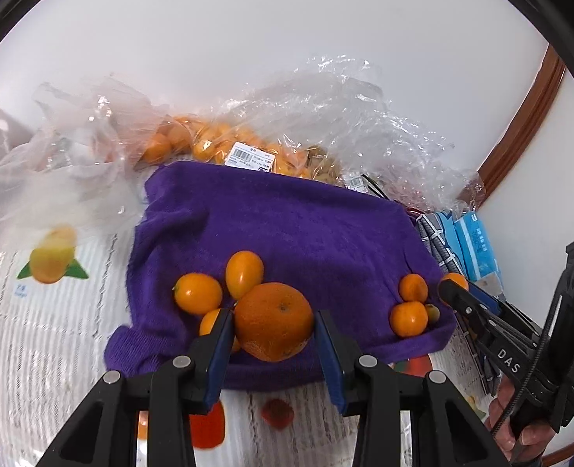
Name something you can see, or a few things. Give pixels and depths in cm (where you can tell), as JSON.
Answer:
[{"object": "tablecloth", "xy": [43, 355]}, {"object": "purple towel", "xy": [297, 233], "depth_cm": 27.0}]

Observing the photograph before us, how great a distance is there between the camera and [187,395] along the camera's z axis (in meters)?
0.059

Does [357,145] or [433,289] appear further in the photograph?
[357,145]

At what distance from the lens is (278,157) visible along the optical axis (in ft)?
1.006

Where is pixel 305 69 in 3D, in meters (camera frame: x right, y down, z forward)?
(0.032, -0.252, 0.307)

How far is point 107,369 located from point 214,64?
377mm

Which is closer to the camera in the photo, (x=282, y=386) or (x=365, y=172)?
(x=282, y=386)

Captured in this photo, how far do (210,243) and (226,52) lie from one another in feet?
0.909

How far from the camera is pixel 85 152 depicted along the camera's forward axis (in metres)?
0.138

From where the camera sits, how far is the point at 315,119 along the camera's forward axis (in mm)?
340

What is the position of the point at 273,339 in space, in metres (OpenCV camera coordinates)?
(-0.006, 0.049, 0.103)

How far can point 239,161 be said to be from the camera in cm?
29.5

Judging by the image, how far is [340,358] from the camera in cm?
7.8

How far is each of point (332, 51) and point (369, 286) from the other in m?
0.345

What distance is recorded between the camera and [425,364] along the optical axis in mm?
223

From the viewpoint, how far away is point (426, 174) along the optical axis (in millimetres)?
447

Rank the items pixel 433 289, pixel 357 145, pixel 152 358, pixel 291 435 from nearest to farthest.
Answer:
pixel 152 358 < pixel 291 435 < pixel 433 289 < pixel 357 145

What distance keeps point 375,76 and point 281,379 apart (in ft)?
1.449
